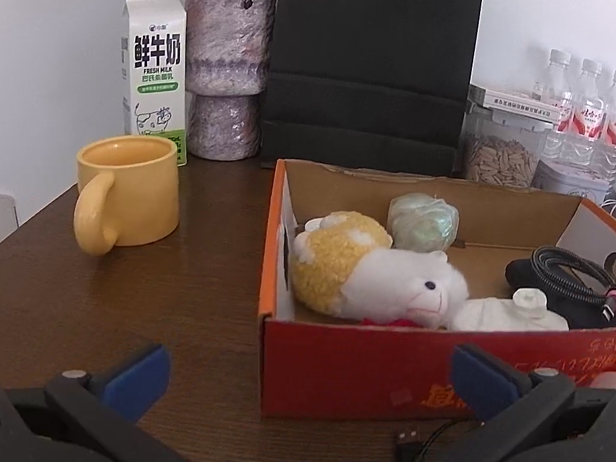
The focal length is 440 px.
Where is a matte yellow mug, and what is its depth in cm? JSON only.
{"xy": [127, 178], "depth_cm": 33.6}
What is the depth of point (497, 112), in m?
0.496
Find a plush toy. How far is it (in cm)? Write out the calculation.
Location: (344, 266)
Edge pixels: (292, 251), (467, 295)
Apparent span = √((467 − 292)² + (295 − 251)²) = 180 px
Real span ≈ 11.7 cm
Depth = focal length × real span / apparent span = 440 × 11.7 / 180 = 28.6 cm
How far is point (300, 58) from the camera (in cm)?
51.8
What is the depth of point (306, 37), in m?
0.506
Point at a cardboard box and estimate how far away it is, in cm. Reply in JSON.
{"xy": [324, 367], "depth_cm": 20.3}
